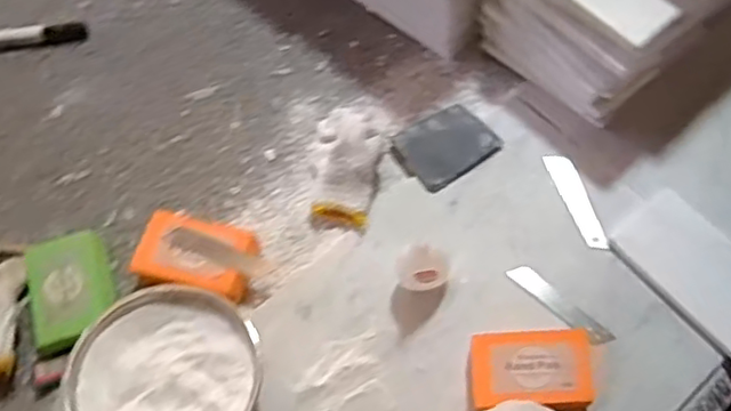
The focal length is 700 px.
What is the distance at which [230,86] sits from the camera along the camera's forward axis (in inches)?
28.94

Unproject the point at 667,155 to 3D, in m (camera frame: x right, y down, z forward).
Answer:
(0.282, -0.046, 0.626)

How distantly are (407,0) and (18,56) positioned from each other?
0.407 m

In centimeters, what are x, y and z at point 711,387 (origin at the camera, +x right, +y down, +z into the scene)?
(28.7, 15.1, 53.8)

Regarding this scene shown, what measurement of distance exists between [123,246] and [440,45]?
0.359 metres

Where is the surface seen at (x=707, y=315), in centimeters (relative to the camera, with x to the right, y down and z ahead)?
(28.7, 9.2, 55.0)

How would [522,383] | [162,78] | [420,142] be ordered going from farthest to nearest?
1. [162,78]
2. [420,142]
3. [522,383]

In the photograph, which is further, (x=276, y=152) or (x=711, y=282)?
(x=276, y=152)

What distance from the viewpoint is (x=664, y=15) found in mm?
554

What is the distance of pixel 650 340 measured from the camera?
55.4 cm

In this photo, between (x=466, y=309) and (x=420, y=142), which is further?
(x=420, y=142)

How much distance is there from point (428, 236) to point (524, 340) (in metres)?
0.137

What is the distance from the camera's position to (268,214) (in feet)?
2.173

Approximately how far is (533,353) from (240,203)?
1.017 feet

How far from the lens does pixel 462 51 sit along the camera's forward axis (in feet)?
2.345

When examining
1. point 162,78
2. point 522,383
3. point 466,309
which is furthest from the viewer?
point 162,78

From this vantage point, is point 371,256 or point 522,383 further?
point 371,256

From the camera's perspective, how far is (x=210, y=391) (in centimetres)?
54.7

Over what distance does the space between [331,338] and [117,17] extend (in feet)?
1.440

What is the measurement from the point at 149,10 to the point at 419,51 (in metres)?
0.296

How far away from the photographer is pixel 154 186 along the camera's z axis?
2.270ft

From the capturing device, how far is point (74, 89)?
757mm

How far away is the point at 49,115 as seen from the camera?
0.746 metres
